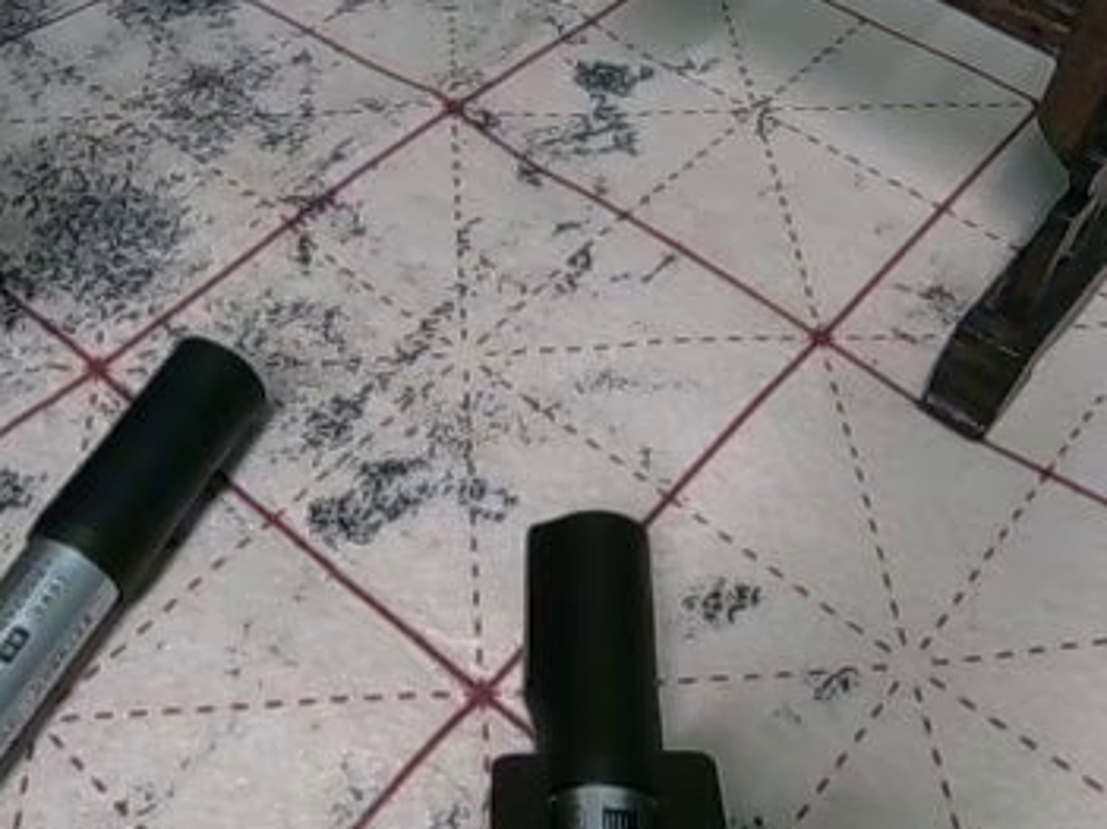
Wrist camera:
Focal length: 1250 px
How wide should I open the fingers to get around the black cap at (121, 509)? About 2.0 centimetres.
Give me the range from the camera to the black cap at (121, 509). About 20.5 centimetres.
I'm curious how long the black cap at (121, 509) is. About 4.5 centimetres.
